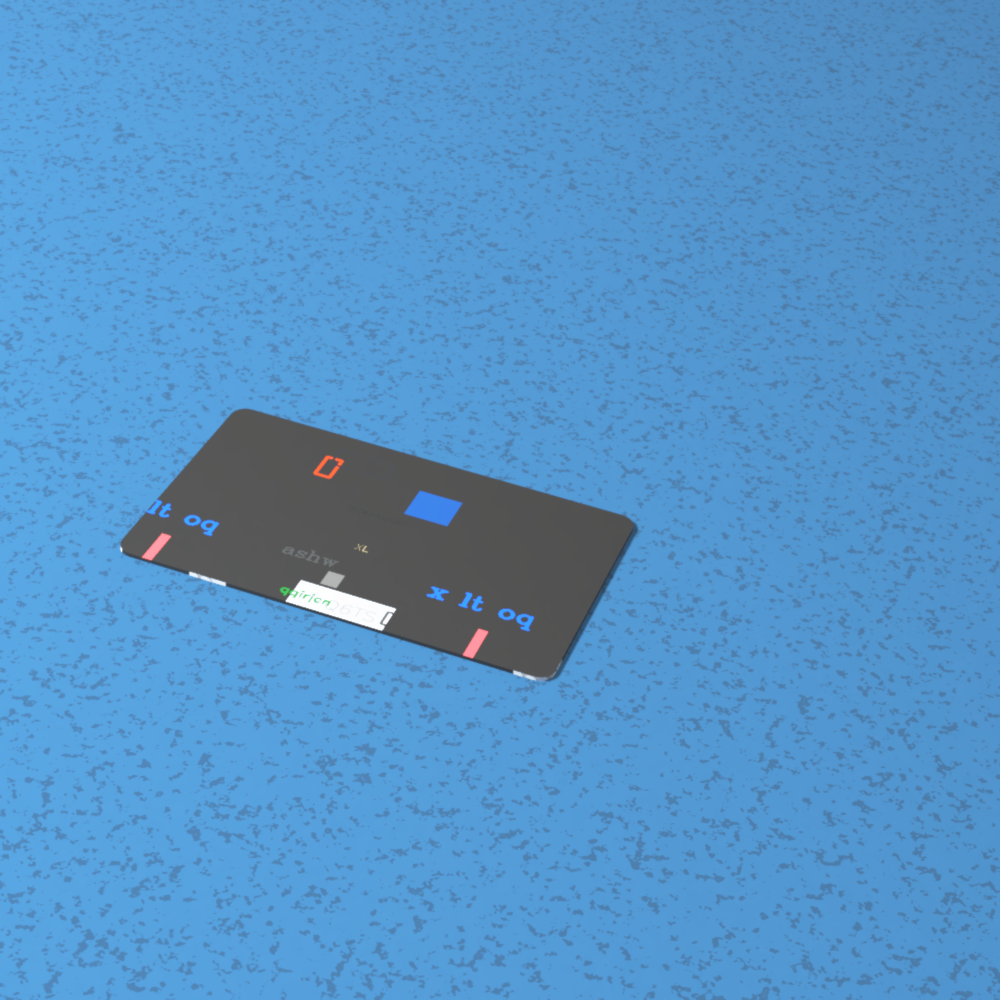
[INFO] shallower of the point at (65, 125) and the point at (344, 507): the point at (344, 507)
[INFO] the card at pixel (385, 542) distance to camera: 17 inches
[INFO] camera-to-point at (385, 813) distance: 14 inches
